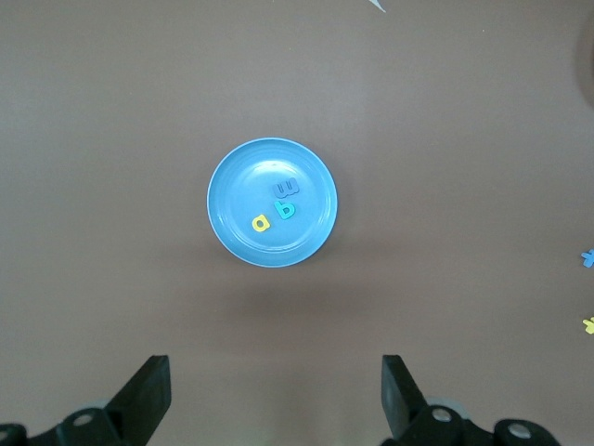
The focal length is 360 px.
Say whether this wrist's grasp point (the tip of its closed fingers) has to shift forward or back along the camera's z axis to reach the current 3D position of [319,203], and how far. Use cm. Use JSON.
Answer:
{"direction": "forward", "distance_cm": 39.6}

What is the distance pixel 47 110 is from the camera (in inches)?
21.44

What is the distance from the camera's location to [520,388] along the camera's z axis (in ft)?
2.054

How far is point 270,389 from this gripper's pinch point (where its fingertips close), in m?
0.514

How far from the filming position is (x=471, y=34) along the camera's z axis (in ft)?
1.729

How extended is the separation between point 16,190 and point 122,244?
0.605ft

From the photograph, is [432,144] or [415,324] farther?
[415,324]

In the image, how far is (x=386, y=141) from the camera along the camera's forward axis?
0.554m

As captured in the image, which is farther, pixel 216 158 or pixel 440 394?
pixel 440 394

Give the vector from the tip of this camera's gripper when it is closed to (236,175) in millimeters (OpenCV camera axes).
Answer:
(-87, -142, 389)

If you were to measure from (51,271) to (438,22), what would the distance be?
0.722 m

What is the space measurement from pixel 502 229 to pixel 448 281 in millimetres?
118

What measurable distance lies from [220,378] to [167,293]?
0.176 metres

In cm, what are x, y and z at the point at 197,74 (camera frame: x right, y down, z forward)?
(-15.4, -22.8, 53.6)

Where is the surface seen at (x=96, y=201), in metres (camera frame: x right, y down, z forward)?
(-0.323, -0.041, 0.569)

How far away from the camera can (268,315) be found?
1.975 feet

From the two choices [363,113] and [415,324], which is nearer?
[363,113]

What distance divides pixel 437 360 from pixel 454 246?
0.201 meters

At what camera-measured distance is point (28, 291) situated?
595 millimetres

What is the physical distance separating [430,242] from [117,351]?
1.832ft

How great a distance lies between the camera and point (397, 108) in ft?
1.788

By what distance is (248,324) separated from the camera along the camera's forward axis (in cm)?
60.5

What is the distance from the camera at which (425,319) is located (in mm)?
604

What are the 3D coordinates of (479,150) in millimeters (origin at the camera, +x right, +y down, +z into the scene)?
(279, -120, 556)

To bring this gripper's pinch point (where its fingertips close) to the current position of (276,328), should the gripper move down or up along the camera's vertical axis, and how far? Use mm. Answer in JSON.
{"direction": "down", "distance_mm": 109}
